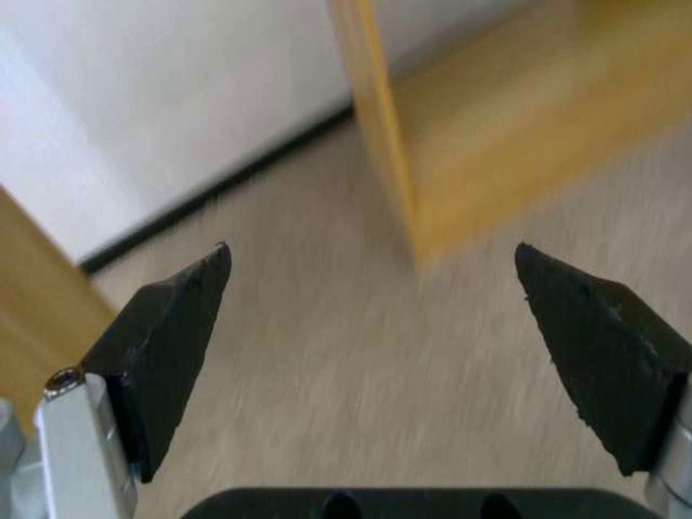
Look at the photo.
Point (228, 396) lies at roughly 59 cm from the camera.
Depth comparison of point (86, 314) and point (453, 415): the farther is point (86, 314).
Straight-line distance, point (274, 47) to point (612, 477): 89 cm.
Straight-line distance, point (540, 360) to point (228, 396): 48 cm.
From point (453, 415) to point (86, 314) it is 73 cm.
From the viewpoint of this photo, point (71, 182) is 93 cm away.
